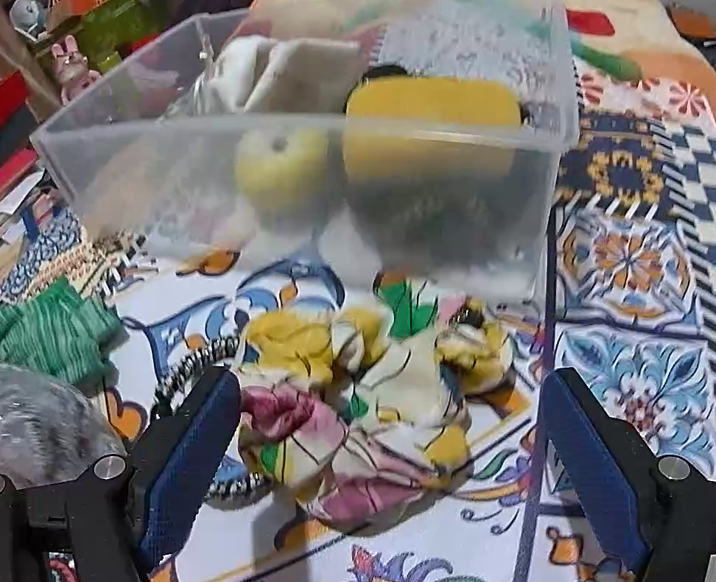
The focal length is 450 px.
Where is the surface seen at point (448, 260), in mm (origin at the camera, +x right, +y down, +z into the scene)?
(33, -11, 163)

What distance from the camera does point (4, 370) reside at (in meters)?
0.120

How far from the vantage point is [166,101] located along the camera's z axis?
0.270 meters

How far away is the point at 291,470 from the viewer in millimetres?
114

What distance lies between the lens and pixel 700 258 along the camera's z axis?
0.520 ft

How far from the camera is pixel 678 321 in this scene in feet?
0.469

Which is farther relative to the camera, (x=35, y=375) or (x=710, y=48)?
(x=710, y=48)

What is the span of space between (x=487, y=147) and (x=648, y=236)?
108mm

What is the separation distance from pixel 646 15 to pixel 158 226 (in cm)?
66.8

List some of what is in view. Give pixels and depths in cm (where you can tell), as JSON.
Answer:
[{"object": "yellow plush toy", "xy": [434, 100], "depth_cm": 14.8}, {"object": "white cloth", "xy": [284, 77], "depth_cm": 21.3}, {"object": "crumpled floral cloth", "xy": [365, 420], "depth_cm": 12.2}, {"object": "clear plastic bin", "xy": [122, 169]}]

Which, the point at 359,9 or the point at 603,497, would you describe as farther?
the point at 359,9

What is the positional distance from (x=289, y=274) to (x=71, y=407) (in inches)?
4.19

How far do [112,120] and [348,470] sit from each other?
237 mm

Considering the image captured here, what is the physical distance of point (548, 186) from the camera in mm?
122

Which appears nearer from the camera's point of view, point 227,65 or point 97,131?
point 97,131

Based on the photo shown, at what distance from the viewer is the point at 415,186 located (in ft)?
0.453

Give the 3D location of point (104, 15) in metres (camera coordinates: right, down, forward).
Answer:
(-0.941, -0.965, 1.232)

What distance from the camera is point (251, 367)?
0.139m
